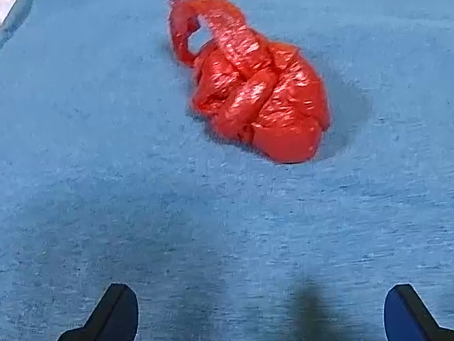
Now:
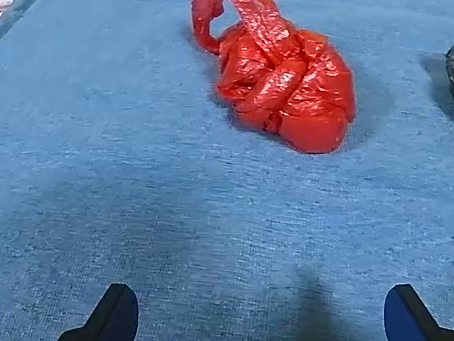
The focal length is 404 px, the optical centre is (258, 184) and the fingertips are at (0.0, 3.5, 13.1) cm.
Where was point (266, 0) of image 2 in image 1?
[236, 15]
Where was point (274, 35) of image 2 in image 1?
[244, 49]
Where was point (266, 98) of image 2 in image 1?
[238, 111]
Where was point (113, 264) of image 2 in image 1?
[93, 277]
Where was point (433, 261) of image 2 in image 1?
[410, 267]
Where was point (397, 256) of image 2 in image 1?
[371, 263]
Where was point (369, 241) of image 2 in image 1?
[343, 248]
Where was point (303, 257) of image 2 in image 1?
[276, 266]
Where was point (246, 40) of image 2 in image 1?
[218, 55]
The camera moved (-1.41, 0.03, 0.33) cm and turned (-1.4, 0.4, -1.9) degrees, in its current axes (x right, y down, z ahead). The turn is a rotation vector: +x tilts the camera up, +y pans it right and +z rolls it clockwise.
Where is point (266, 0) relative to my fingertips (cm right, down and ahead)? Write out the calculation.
Same point in image 1: (236, 15)
Lens distortion: too large to triangulate
Depth ≈ 19.0 cm
Right of the camera ≈ 0.4 cm
Down from the camera ≈ -9.3 cm
Offset = (right, down, depth) − fingertips = (0.4, -9.3, 19.0) − (0.0, 3.5, 13.1) = (0.4, -12.8, 5.9) cm
Is that point where the fingertips would close? no
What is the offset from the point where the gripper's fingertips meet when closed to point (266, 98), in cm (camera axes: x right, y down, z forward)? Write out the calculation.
Same point in image 1: (238, 111)
Lens distortion: small
With the camera's turn undone = (238, 111) rotated by (1.4, -0.4, 1.9) degrees = (238, 100)
Parallax in x = 238 − 266 = -28 px
Pixels from centre = 238 − 258 = -20 px
Depth = (focal length × move right − pixels from centre × move ahead) ÷ parallax = (404 × (-1.41) − (-20) × 0.33) ÷ (-28) = (-569.64 − (-6.6)) ÷ (-28) = -563.04 ÷ (-28) = 20.1 cm
Right of the camera = (x − centre x) × depth ÷ focal length = (266 − 258) × 20.1 ÷ 404 = 0.4 cm
Down from the camera = (y − centre y) × depth ÷ focal length = (98 − 184) × 20.1 ÷ 404 = -4.3 cm
Offset = (right, down, depth) − fingertips = (0.4, -4.3, 20.1) − (0.0, 3.5, 13.1) = (0.4, -7.8, 7.0) cm
Is that point where the fingertips would close? no
